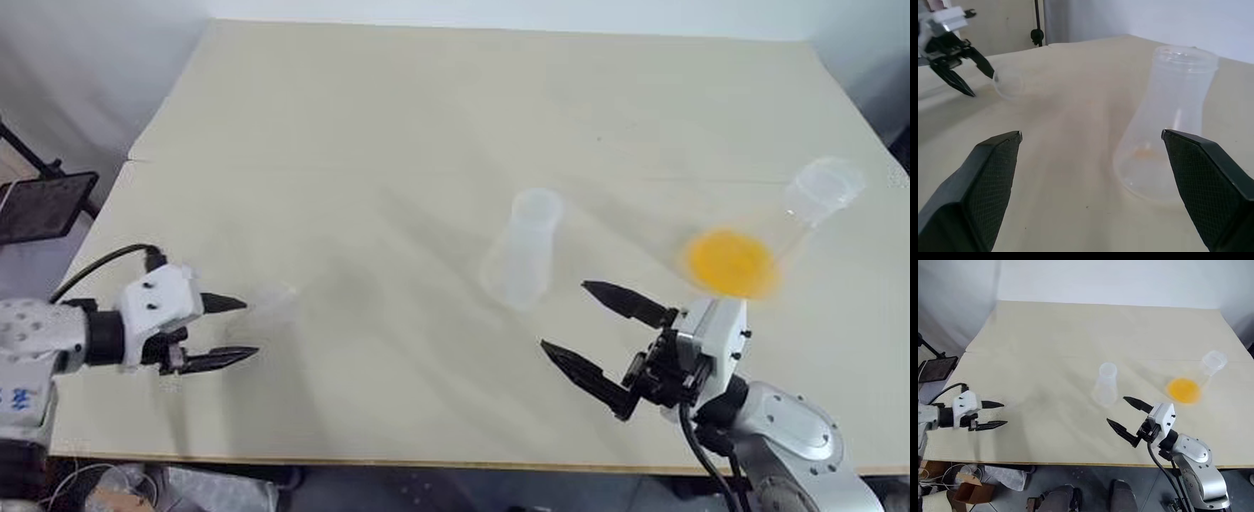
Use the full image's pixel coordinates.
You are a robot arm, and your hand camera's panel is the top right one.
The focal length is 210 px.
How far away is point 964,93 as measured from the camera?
349mm

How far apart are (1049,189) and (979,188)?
13.9cm

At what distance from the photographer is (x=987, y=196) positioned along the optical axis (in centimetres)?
6.5

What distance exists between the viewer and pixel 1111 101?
0.343 m

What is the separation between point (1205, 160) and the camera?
6.9 centimetres

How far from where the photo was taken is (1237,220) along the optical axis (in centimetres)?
5.7

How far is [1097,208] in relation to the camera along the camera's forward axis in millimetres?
175

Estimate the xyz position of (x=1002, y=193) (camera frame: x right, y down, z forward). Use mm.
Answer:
(-29, 24, 74)

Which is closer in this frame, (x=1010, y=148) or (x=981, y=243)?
(x=981, y=243)

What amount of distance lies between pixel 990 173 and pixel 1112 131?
0.215 metres

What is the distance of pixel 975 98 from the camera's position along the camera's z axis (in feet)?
1.157

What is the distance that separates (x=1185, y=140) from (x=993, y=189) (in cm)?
7.3

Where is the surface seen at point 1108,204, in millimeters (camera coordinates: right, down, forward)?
(21, 68, 179)

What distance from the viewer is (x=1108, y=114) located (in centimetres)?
30.8

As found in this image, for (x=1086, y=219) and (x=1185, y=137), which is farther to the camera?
(x=1086, y=219)

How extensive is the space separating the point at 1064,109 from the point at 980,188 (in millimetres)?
267

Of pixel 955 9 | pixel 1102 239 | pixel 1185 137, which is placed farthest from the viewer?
pixel 955 9
